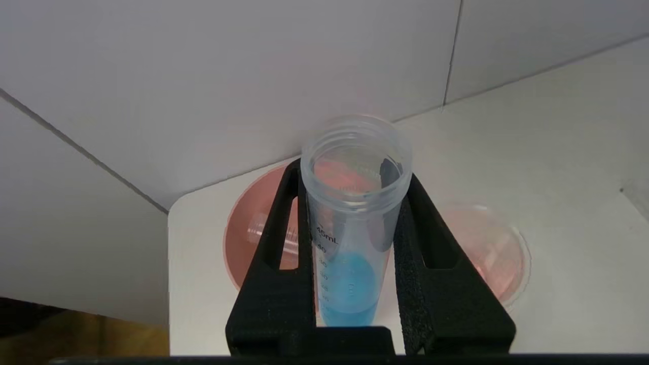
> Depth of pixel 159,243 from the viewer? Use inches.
Roughly 20.9 inches from the viewpoint.
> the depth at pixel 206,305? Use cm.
That's 36.1 centimetres.
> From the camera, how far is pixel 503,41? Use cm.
About 36.5 centimetres.
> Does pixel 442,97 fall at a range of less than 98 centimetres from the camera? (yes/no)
Yes
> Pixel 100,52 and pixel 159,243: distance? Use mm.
Straight line: 351 millimetres.
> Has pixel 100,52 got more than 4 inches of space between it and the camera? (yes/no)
Yes
